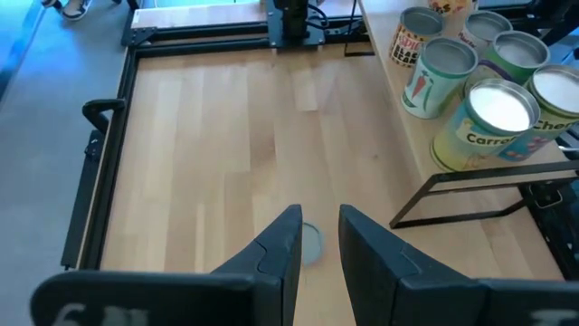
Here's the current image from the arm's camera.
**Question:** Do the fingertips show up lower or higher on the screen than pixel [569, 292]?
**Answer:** In the image, the fingertips appear higher than pixel [569, 292].

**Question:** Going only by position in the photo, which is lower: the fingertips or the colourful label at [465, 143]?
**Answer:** In the photo, the fingertips appear lower than the colourful label at [465, 143].

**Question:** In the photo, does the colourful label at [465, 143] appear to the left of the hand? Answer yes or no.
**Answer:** no

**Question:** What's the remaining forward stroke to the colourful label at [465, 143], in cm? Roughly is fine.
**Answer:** Roughly 21 cm ahead of the tips.

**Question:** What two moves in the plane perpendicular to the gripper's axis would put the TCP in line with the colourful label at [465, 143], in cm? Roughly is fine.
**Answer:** It's 18 cm right and 3 cm down in the gripper's frame.

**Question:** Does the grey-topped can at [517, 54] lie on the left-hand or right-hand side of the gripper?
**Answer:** Right, that's it.

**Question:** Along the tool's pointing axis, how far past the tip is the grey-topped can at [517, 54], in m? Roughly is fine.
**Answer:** 0.28 m from the fingertips.

